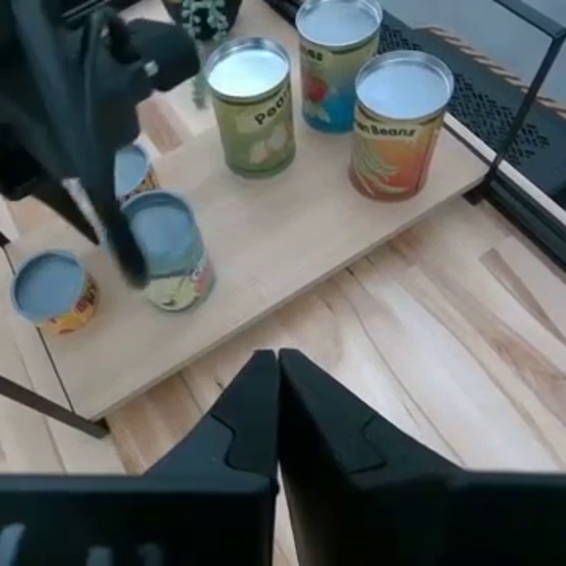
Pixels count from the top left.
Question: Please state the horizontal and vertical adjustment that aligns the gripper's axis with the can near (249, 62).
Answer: 6 mm to the right and 80 mm up

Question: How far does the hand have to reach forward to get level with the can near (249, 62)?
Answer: about 345 mm

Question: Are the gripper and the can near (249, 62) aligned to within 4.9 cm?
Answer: no

